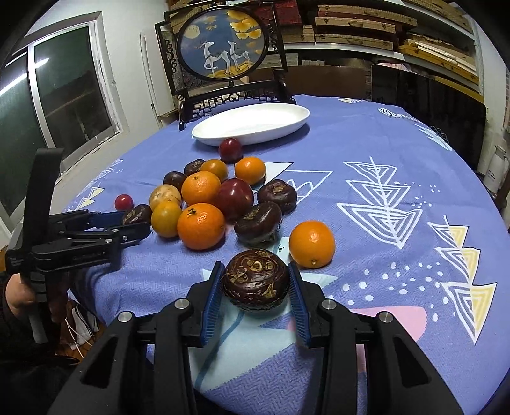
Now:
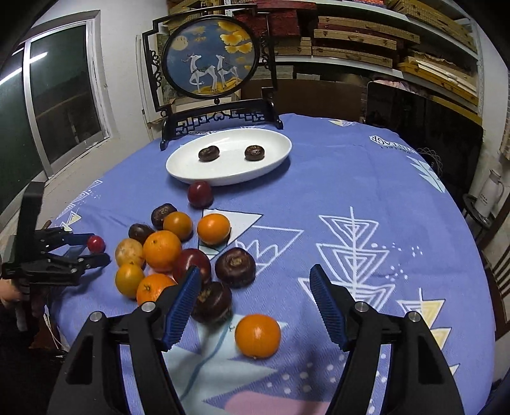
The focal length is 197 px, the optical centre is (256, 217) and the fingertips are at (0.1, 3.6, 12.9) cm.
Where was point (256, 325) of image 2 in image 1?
[311, 230]
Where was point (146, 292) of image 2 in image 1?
[191, 215]
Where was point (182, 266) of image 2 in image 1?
[226, 194]
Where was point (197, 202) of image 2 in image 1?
[229, 156]
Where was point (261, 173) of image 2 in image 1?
[285, 132]
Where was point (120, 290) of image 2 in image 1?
[158, 229]
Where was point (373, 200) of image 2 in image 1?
[388, 152]
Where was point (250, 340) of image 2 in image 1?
[307, 241]
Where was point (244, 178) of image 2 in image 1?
[270, 137]
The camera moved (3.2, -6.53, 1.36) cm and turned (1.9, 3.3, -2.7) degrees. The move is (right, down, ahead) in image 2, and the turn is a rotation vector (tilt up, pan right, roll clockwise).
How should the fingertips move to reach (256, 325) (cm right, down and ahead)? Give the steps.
Match in image 1: (311, 230)
Lens distortion: too large to triangulate
Estimated depth ≈ 12.8 cm
Right of the camera ≈ 0.0 cm
Down from the camera ≈ 7.9 cm
From the fingertips = (right, down, depth) − fingertips = (0.0, 7.9, 12.8) − (0.1, 3.6, 12.9) = (-0.1, 4.3, -0.1) cm
Between the fingers? no
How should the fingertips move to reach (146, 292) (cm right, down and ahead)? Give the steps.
Match in image 1: (191, 215)
Lens distortion: too large to triangulate
Estimated depth ≈ 14.5 cm
Right of the camera ≈ -9.7 cm
Down from the camera ≈ 6.6 cm
From the fingertips = (right, down, depth) − fingertips = (-9.7, 6.6, 14.5) − (0.1, 3.6, 12.9) = (-9.8, 3.0, 1.6) cm
Between the fingers? no
